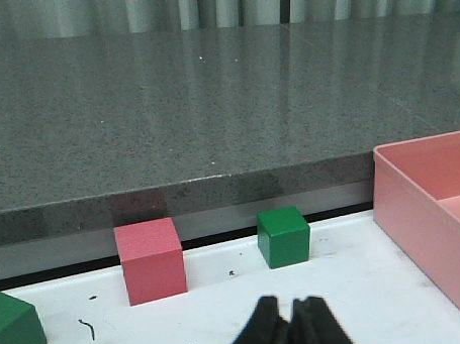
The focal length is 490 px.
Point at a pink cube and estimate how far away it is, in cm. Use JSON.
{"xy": [149, 244], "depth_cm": 50.3}
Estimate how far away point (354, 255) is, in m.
0.589
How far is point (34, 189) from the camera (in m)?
0.519
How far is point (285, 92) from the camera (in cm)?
77.2
